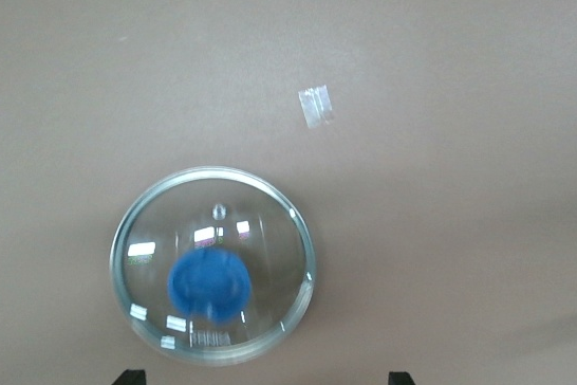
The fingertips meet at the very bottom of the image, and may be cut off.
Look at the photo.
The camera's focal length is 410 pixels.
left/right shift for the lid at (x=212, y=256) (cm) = 5 to the left
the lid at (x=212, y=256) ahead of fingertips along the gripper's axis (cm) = 14
